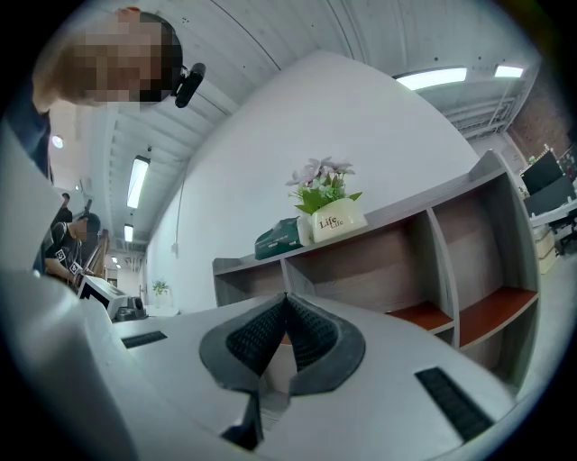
The spot at [188, 242] is how far from the camera? Round it. Spell it out.
ninety-four centimetres

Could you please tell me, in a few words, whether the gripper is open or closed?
Closed, with tips together

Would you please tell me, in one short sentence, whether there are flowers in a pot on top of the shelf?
Yes, there are flowers in a pot on top of the shelf.

How far is the spot at [179, 155] from me, looking through this camera? Round it. Spell it out.
one hundred forty-seven centimetres

What's the depth to the pack near [278, 239]? Round it. Spell it out.
thirty-five centimetres

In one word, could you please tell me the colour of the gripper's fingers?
Black

